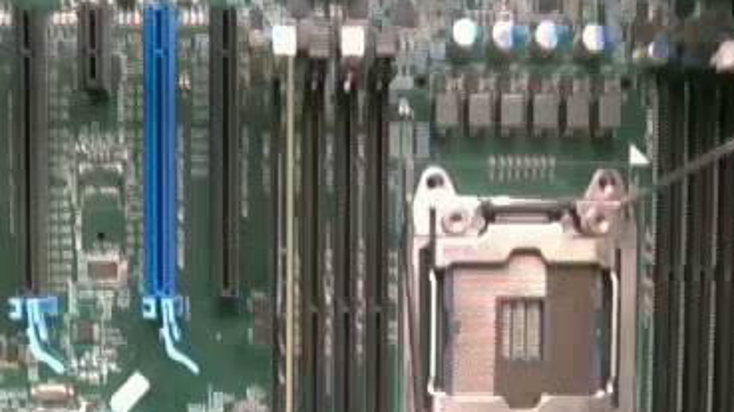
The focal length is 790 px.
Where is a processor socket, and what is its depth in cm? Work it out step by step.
Location: (522, 287)
Edges: (402, 327), (635, 327)
Span in the image = 635 - 402 = 233 px
Actual span ≈ 7.7 cm
Distance = focal length · actual span / span in the image = 790 · 7.7 / 233 = 26.1 cm
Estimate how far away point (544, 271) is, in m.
0.25
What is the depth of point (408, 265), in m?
0.24
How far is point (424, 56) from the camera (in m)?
0.25
